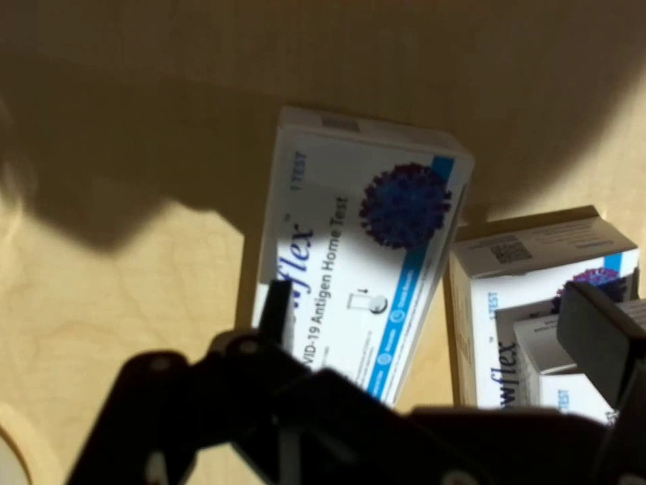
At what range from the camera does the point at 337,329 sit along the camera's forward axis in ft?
0.623

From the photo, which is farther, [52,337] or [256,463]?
[52,337]

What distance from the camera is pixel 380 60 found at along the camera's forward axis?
0.570ft

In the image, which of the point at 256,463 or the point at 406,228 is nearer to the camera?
the point at 256,463

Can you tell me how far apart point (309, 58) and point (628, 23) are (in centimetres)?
11.2

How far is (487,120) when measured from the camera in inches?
7.31

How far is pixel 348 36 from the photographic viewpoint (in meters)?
0.169

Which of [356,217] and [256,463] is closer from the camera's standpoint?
[256,463]

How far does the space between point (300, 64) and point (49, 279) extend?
0.135 m

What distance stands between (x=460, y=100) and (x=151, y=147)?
115mm

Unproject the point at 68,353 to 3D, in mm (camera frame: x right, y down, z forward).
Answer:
(-115, 51, 226)

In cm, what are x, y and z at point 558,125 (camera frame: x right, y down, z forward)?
(9.0, -4.5, 18.8)

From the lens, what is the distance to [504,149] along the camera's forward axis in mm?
192

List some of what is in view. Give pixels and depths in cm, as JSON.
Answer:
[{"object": "loose box", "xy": [356, 263], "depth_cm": 17.6}]

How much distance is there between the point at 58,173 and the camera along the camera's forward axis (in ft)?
0.612

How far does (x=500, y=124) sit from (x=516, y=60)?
0.075ft

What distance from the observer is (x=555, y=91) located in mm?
182

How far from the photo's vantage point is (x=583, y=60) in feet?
0.581
